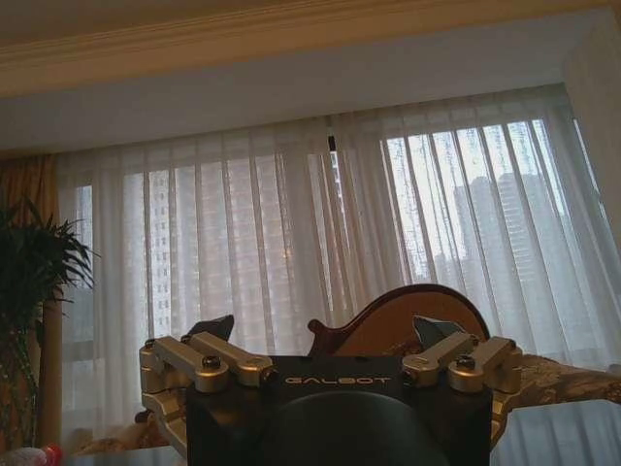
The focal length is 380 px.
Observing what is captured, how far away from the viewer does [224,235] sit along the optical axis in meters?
2.490

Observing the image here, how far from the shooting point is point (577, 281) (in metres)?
2.267

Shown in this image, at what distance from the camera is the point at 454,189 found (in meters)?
2.452

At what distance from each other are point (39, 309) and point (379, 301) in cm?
170.2

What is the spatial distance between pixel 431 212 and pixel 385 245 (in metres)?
0.363

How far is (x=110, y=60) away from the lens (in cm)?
178.9

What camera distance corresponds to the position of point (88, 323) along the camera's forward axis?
244.1 centimetres

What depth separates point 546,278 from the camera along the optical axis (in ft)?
7.453

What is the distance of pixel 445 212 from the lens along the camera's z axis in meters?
2.434

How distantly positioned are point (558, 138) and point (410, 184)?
1010mm

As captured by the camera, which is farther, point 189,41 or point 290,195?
point 290,195

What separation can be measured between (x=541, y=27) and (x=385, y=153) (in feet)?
3.505

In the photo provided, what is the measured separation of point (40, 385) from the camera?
2224 mm

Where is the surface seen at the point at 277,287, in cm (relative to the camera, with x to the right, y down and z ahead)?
(-18.7, 33.1, 239.9)

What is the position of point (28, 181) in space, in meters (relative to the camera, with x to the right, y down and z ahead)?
(-1.834, -0.358, 2.478)

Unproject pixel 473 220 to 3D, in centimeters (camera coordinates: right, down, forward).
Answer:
(105.7, -9.2, 239.4)

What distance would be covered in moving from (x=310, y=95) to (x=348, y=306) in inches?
50.01

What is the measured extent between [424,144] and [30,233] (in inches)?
91.11

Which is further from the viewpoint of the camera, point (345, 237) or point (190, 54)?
point (345, 237)

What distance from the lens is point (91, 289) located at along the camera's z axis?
248.0 cm
